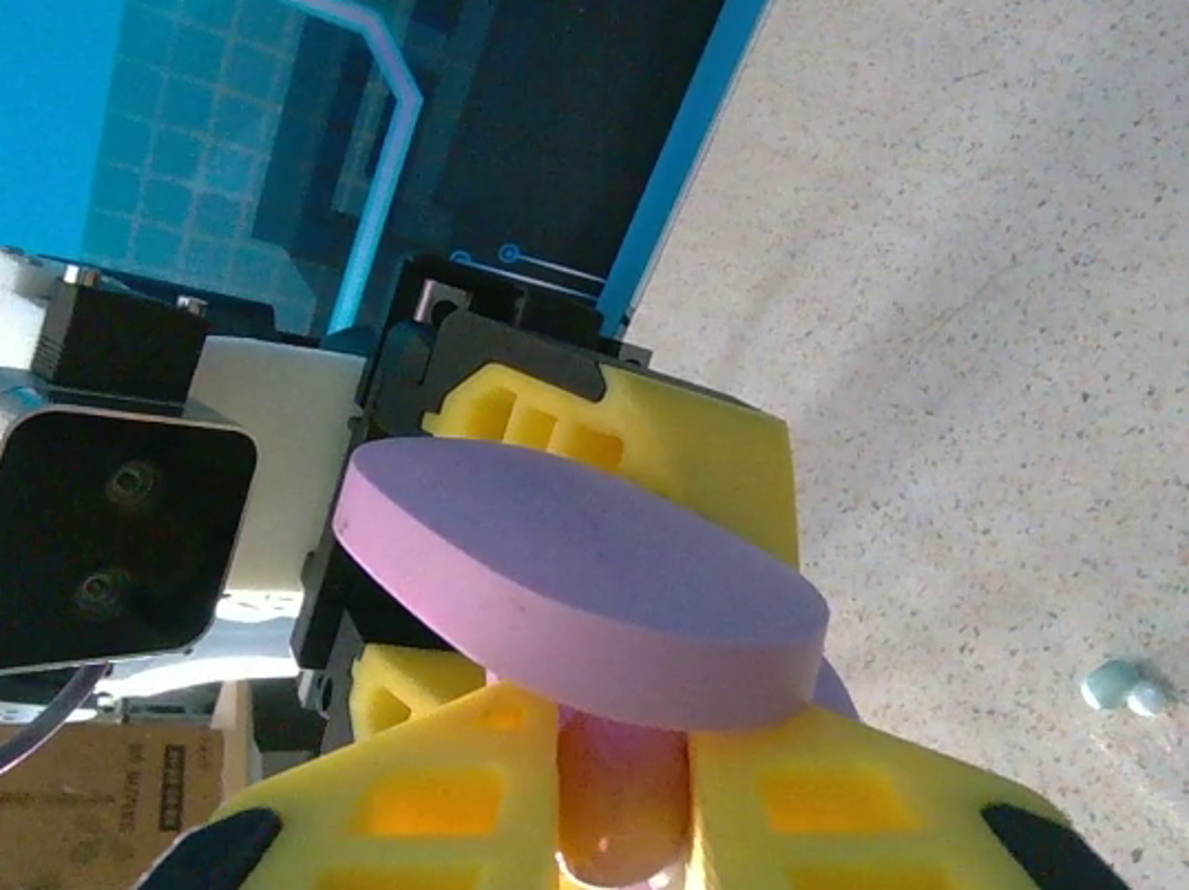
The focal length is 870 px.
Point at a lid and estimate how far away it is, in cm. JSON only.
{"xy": [566, 586], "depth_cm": 7.6}
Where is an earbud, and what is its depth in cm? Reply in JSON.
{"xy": [622, 807], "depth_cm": 8.2}
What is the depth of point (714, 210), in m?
0.646
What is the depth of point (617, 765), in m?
0.083
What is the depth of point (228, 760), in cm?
194.9
